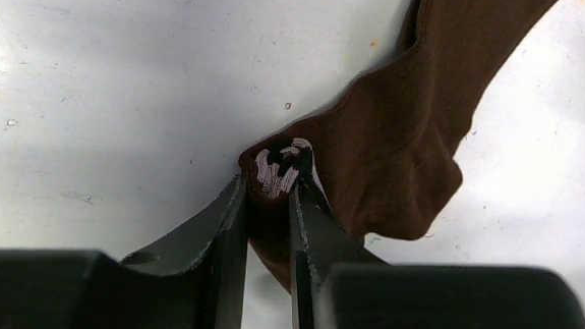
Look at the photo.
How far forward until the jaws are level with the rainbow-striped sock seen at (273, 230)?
I don't see the rainbow-striped sock anywhere in the frame.
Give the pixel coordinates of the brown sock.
(441, 95)
